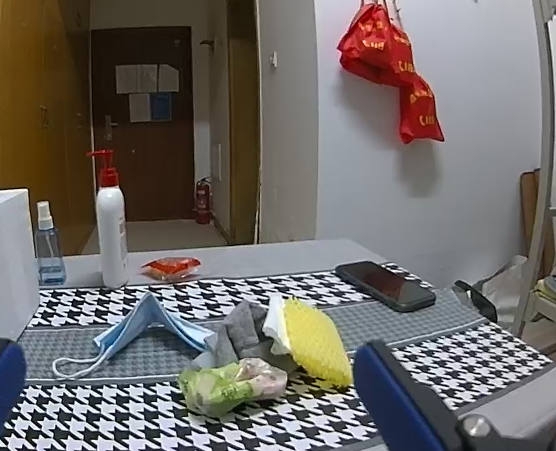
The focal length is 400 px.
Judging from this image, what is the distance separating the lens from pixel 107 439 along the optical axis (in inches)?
9.88

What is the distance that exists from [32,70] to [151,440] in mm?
2006

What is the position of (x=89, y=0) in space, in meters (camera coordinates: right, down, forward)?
(-1.788, -2.332, 3.208)

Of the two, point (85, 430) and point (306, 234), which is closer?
point (85, 430)

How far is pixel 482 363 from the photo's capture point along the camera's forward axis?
1.236 feet

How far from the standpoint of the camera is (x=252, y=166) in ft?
10.072

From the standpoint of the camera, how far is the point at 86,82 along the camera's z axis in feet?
10.982

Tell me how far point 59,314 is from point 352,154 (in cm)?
137.7

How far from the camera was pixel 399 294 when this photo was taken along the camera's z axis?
530 mm

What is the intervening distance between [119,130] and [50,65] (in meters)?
1.762

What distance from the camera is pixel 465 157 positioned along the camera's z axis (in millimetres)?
1820

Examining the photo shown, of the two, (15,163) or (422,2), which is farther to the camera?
(422,2)

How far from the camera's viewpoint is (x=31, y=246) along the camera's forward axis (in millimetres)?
432

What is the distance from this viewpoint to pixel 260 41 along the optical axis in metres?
2.141

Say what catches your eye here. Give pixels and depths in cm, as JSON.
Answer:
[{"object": "tabletop", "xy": [124, 435], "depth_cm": 25.9}]

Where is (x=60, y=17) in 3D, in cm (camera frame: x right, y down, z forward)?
(-139.6, -145.3, 210.9)

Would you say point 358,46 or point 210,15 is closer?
point 358,46

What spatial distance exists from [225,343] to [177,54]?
395.4 cm
